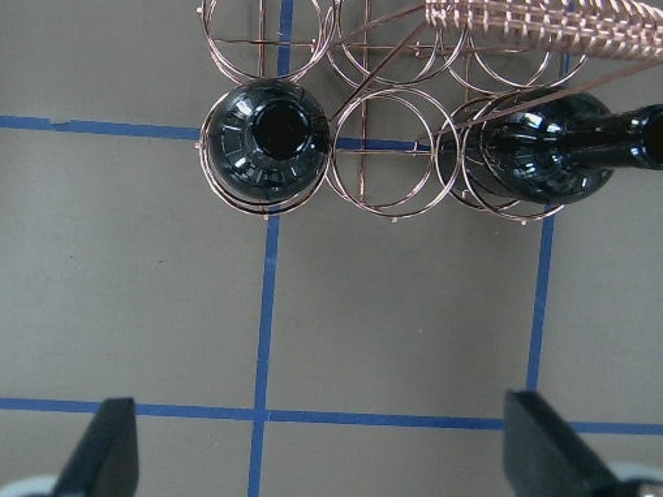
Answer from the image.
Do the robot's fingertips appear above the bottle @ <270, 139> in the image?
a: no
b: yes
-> a: no
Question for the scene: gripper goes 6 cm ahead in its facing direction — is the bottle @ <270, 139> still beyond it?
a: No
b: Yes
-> b: Yes
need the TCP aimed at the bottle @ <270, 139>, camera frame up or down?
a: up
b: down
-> a: up
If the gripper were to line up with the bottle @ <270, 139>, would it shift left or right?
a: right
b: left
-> b: left
